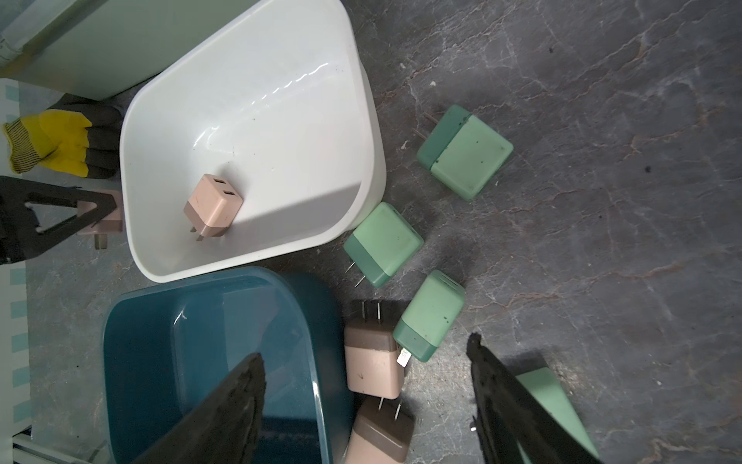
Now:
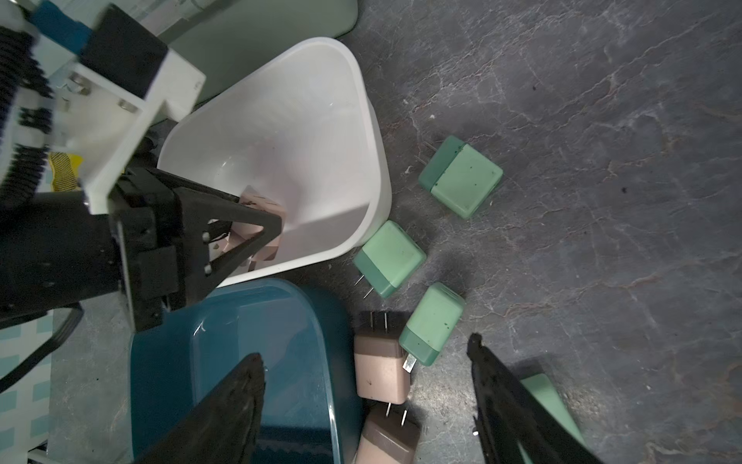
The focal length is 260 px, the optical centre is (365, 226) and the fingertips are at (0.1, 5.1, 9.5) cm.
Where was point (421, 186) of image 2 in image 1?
[420, 163]
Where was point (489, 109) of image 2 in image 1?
[498, 74]
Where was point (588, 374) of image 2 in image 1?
[595, 368]
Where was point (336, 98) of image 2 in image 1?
[323, 60]
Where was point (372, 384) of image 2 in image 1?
[363, 378]
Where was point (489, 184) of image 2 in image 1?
[497, 162]
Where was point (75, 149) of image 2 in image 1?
out of view
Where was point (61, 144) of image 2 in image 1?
out of view
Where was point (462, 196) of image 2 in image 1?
[466, 175]
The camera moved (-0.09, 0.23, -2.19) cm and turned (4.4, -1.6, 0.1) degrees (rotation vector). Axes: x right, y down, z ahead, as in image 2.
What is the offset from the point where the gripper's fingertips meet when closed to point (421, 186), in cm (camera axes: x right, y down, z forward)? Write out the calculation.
Same point in image 1: (420, 163)
Lens distortion: small
Without the rotation = (420, 163) rotated by (-4.4, 1.6, -0.1) degrees = (427, 183)
Shift in x = 427 - 421 = 6 px, too small to triangulate
Depth: about 20.5 cm
Right of the camera: about 4.4 cm
Down from the camera: about -3.0 cm
From the fingertips = (right, down, depth) - fingertips = (4.4, -3.0, 20.5) - (0.1, 5.1, 9.5) = (4.3, -8.1, 11.0) cm
Is that point where the fingertips would close? no
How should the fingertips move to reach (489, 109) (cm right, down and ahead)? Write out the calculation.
Same point in image 1: (498, 74)
Lens distortion: small, but non-square pixels can throw off triangulation
Depth: about 21.0 cm
Right of the camera: about 10.0 cm
Down from the camera: about -8.9 cm
From the fingertips = (right, down, depth) - fingertips = (10.0, -8.9, 21.0) - (0.1, 5.1, 9.5) = (9.9, -14.0, 11.5) cm
Is that point where the fingertips would close? no
